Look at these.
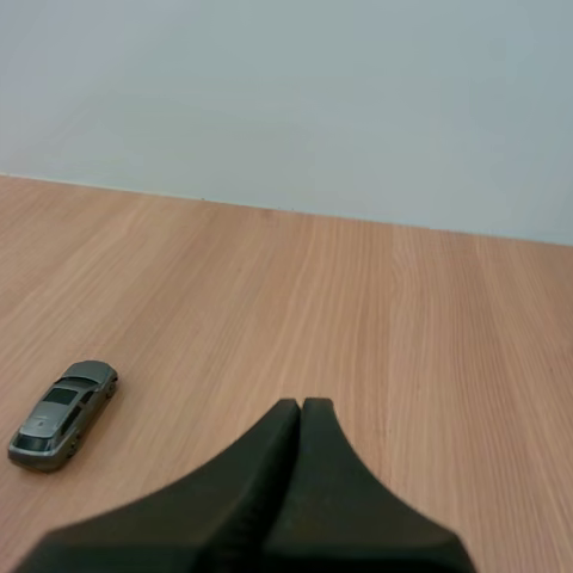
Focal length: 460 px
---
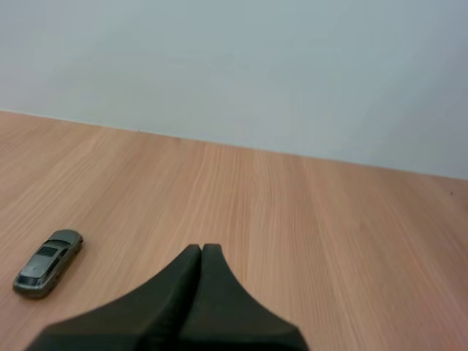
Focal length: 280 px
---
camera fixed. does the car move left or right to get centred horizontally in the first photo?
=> right
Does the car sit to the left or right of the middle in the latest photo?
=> left
